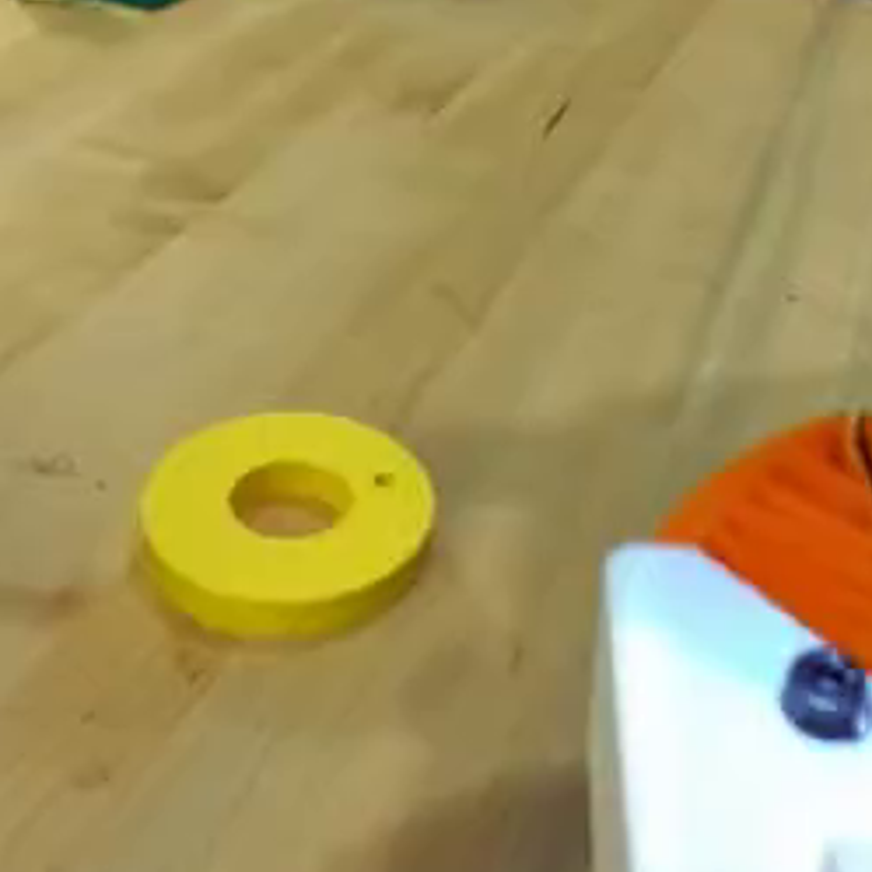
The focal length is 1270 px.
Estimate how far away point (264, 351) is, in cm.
48.0
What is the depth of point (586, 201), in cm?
61.3
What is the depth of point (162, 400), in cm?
44.9
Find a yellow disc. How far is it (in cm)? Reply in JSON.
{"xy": [264, 579], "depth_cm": 36.3}
